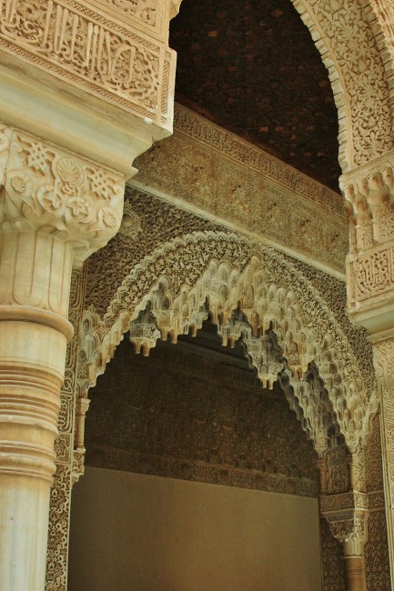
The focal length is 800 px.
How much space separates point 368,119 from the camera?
429 cm

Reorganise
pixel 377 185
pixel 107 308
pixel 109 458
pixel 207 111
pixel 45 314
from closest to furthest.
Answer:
1. pixel 45 314
2. pixel 377 185
3. pixel 107 308
4. pixel 207 111
5. pixel 109 458

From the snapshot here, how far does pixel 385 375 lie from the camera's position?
3.98 metres

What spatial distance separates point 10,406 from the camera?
7.19ft

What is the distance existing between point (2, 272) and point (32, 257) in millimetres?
95

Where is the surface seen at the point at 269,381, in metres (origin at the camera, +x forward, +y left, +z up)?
(6.73, -0.62, -0.73)

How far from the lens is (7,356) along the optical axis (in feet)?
7.32

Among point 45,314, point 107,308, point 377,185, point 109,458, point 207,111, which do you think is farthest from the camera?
point 109,458

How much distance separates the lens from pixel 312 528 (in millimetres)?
11011

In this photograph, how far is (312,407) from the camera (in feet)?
23.1

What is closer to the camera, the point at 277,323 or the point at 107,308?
the point at 107,308

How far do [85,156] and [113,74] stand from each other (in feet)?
1.08

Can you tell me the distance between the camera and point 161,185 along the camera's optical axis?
5.95 m

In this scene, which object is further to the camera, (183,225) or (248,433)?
(248,433)

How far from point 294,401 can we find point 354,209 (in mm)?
3133

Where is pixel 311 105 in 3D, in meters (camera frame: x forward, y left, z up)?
(6.23, -0.90, 1.49)

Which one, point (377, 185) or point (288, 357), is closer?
point (377, 185)

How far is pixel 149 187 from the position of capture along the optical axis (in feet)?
19.3

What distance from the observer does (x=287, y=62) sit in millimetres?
5794

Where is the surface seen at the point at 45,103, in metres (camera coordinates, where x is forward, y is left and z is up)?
(2.44, 0.45, 0.58)

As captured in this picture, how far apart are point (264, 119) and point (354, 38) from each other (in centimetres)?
214

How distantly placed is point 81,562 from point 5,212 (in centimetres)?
669

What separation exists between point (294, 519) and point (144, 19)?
8.94 meters
